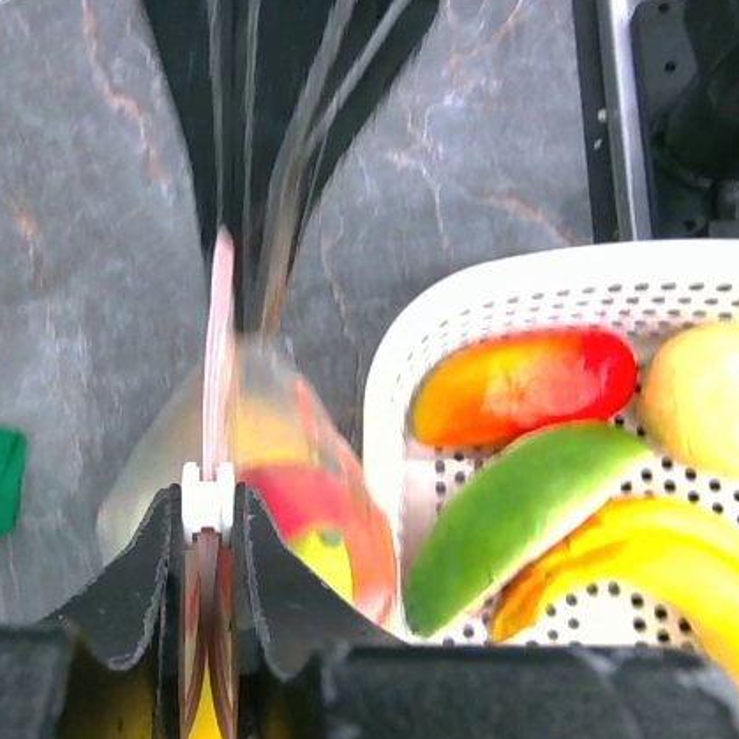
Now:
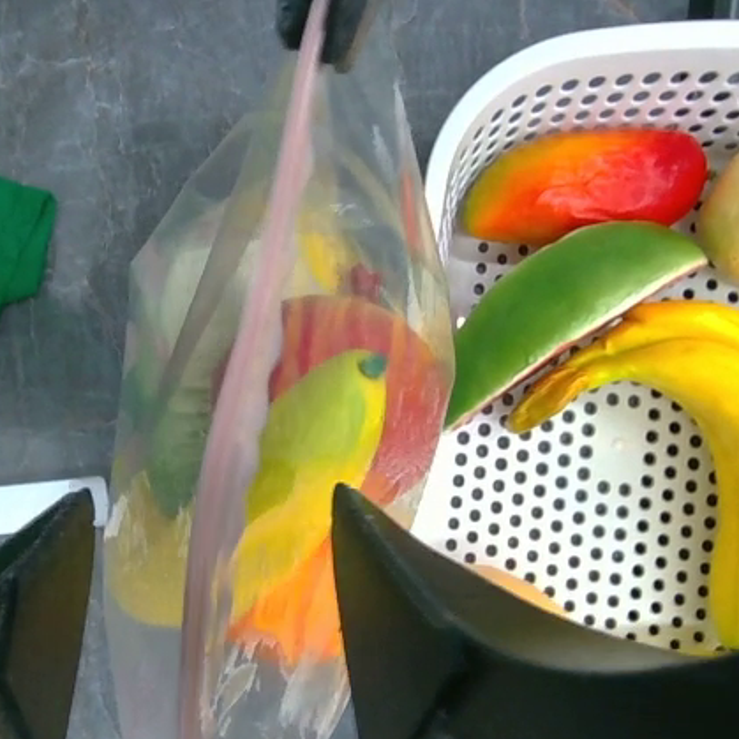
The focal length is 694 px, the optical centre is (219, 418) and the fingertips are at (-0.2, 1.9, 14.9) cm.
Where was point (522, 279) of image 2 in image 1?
[475, 497]
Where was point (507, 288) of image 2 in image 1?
[461, 506]
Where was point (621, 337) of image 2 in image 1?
[585, 538]
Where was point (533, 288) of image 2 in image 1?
[486, 506]
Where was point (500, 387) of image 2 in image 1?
[469, 603]
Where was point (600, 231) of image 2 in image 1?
[543, 441]
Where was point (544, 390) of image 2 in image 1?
[515, 603]
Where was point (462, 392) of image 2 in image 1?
[435, 609]
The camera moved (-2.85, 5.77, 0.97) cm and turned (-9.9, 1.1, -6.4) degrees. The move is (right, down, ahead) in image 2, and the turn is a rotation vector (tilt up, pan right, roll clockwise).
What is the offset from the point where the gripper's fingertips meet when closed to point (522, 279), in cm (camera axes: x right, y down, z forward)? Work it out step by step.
Match in image 1: (475, 497)
Lens distortion: small
Corrected for the turn = (475, 497) rotated by (9.9, -1.1, 6.4) degrees = (454, 404)
Shift in y = 404 − 279 = 125 px
Pixels from centre = 404 − 418 = -14 px
Depth = (focal length × move down − pixels from centre × move ahead) / shift = (694 × 5.77 − (-14) × 0.97) / 125 = (4004.38 − (-13.58)) / 125 = 4017.96 / 125 = 32.1 cm
Right of the camera = (x − centre x) × depth / focal length = (522 − 219) × 32.1 / 694 = 14.0 cm
Down from the camera = (y − centre y) × depth / focal length = (279 − 418) × 32.1 / 694 = -6.4 cm
From the fingertips = (right, down, depth) − fingertips = (14.0, -6.4, 32.1) − (-0.2, 1.9, 14.9) = (14.2, -8.3, 17.2) cm
Between the fingers? no
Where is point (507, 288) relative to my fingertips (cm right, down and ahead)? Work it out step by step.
Match in image 1: (461, 506)
Lens distortion: small
Corrected for the turn = (461, 506) rotated by (9.9, -1.1, 6.4) degrees = (439, 411)
Shift in y = 411 − 288 = 123 px
Pixels from centre = 411 − 418 = -7 px
Depth = (focal length × move down − pixels from centre × move ahead) / shift = (694 × 5.77 − (-7) × 0.97) / 123 = (4004.38 − (-6.79)) / 123 = 4011.17 / 123 = 32.6 cm
Right of the camera = (x − centre x) × depth / focal length = (507 − 219) × 32.6 / 694 = 13.5 cm
Down from the camera = (y − centre y) × depth / focal length = (288 − 418) × 32.6 / 694 = -6.1 cm
From the fingertips = (right, down, depth) − fingertips = (13.5, -6.1, 32.6) − (-0.2, 1.9, 14.9) = (13.7, -8.0, 17.7) cm
Between the fingers? no
